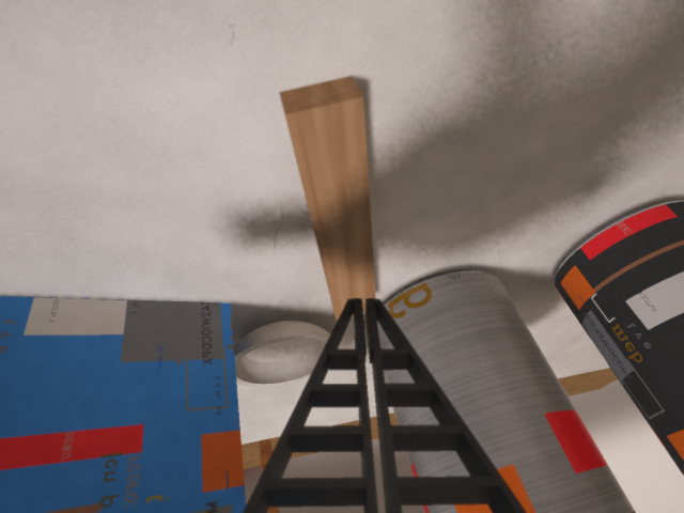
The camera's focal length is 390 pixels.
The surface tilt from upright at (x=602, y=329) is 0 deg.
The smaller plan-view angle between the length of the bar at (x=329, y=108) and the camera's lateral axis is 84 deg.
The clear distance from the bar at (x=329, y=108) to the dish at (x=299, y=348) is 11 mm.
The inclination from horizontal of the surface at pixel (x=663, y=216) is 90 deg.
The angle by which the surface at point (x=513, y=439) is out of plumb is 0 deg.
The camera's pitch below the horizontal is 36 deg.
